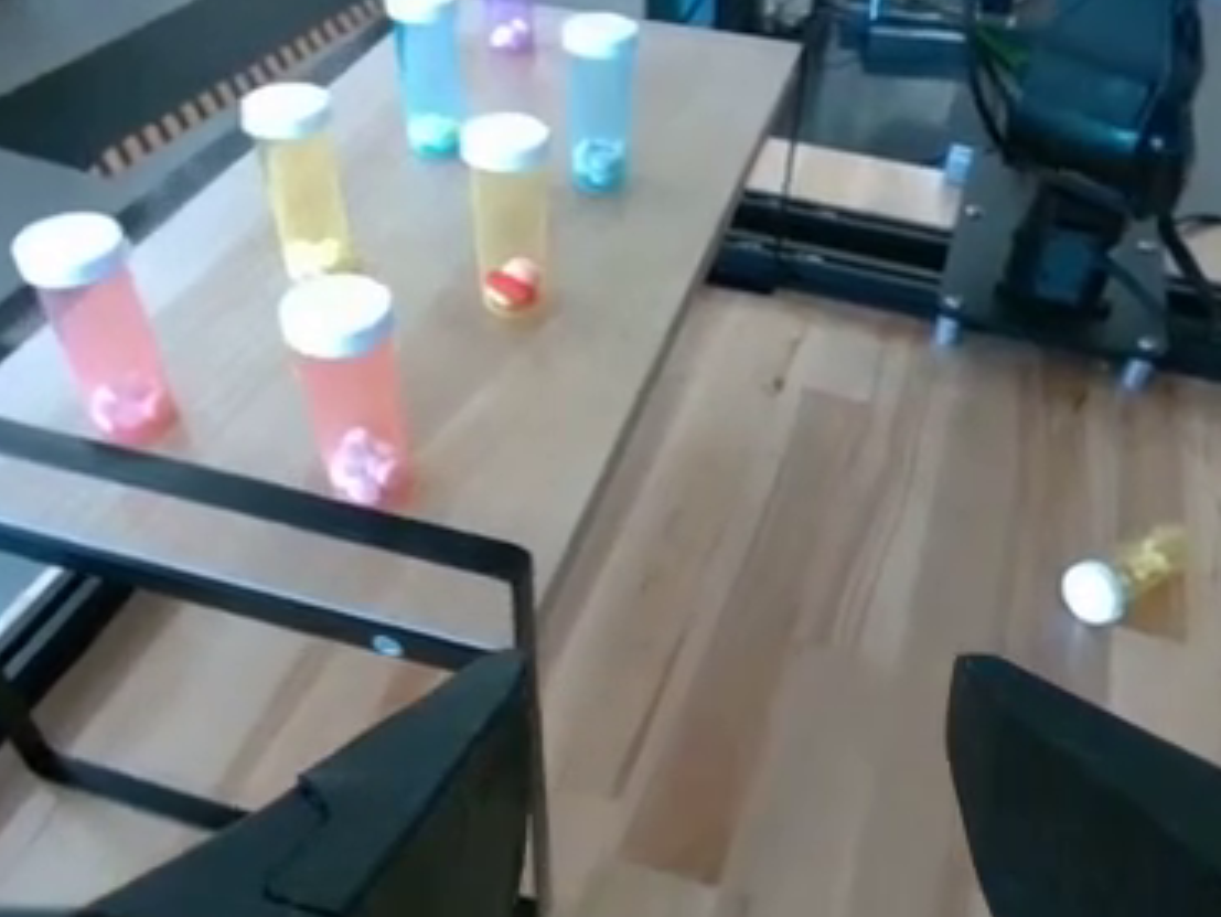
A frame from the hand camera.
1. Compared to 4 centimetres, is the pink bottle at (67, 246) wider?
No
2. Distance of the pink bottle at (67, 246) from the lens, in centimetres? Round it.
28
